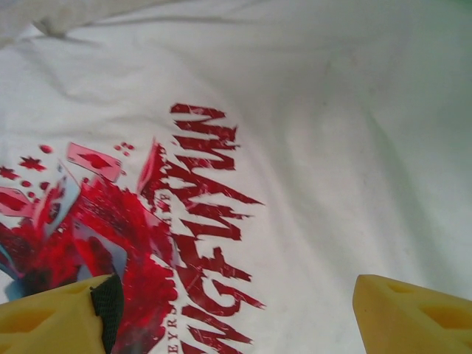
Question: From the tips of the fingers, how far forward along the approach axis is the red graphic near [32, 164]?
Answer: 20.1 cm.

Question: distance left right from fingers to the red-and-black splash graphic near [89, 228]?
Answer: Left by 12.8 cm.

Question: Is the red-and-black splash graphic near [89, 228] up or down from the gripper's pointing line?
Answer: Down.

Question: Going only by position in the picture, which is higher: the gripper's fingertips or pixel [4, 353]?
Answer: The gripper's fingertips.

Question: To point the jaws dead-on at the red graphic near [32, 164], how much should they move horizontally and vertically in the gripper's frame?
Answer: Left by 20.6 cm, down by 3.9 cm.

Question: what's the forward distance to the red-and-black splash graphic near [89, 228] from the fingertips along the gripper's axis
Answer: 14.1 cm.

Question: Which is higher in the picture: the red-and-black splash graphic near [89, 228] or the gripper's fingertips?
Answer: The red-and-black splash graphic near [89, 228].

